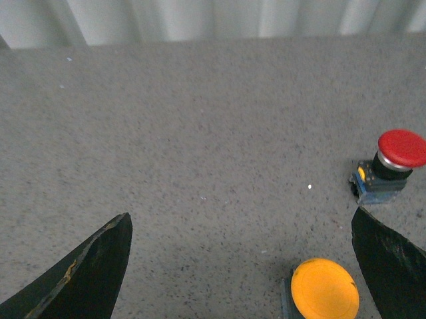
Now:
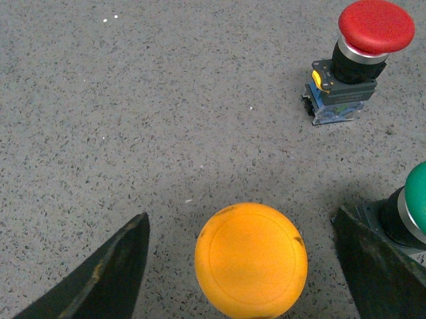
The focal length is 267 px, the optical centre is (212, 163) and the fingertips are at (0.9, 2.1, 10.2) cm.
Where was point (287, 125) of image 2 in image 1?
[337, 201]
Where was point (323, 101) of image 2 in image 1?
[366, 188]
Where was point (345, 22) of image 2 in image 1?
[382, 143]
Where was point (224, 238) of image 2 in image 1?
[311, 278]
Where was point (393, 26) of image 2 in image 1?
[417, 150]
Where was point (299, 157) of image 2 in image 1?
[346, 227]
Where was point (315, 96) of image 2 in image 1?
[359, 183]
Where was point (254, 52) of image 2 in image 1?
[312, 142]
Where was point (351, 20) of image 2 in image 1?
[386, 143]
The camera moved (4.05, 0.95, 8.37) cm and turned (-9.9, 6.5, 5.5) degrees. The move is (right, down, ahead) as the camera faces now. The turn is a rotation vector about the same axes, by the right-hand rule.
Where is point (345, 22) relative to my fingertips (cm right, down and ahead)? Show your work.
Match in image 1: (382, 143)
Lens distortion: small
Corrected for the turn = (382, 143) rotated by (9.9, -6.5, -5.5) degrees = (342, 84)
Shift in y = 84 - 22 = 62 px
Pixels from centre = 84 - 163 = -79 px
Depth = (focal length * move down - pixels from centre * move ahead) / shift = (267 * 0.95 - (-79) * 8.37) / 62 = (253.65 - (-661.23)) / 62 = 914.88 / 62 = 14.8 cm
Right of the camera: about 7.4 cm
Down from the camera: about -8.0 cm
Offset = (right, down, depth) - fingertips = (7.4, -8.0, 14.8) - (0.9, 2.1, 10.2) = (6.5, -10.1, 4.6) cm
Between the fingers? no
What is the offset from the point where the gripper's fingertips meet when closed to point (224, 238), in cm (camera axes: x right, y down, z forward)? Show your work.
Match in image 1: (311, 278)
Lens distortion: small
Corrected for the turn = (311, 278) rotated by (9.9, -6.5, -5.5) degrees = (281, 216)
Shift in x = 281 - 224 = 57 px
Pixels from centre = 281 - 212 = 69 px
Depth = (focal length * move right - pixels from centre * move ahead) / shift = (267 * 4.05 - 69 * 8.37) / 57 = (1081.35 - 577.53) / 57 = 503.82 / 57 = 8.8 cm
Right of the camera = (x - centre x) * depth / focal length = (224 - 212) * 8.8 / 267 = 0.4 cm
Down from the camera = (y - centre y) * depth / focal length = (238 - 163) * 8.8 / 267 = 2.5 cm
Offset = (right, down, depth) - fingertips = (0.4, 2.5, 8.8) - (0.9, 2.1, 10.2) = (-0.5, 0.4, -1.4) cm
Between the fingers? yes
